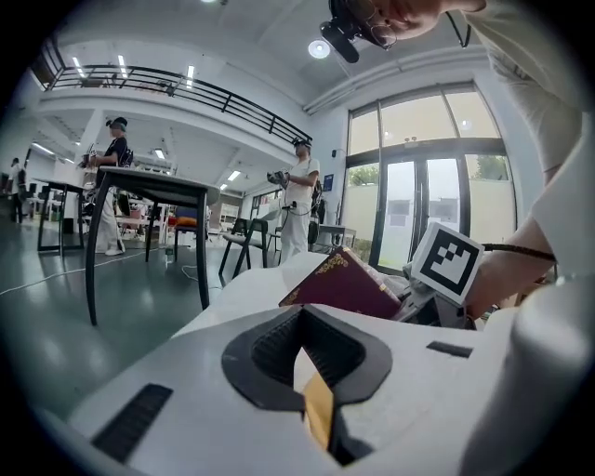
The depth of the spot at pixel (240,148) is 2.93 m.
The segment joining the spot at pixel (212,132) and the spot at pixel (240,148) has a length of 0.80 m.
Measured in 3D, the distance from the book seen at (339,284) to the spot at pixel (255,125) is 4.07 m.
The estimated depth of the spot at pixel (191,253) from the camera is 1.87 m.
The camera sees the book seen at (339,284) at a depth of 0.21 m.
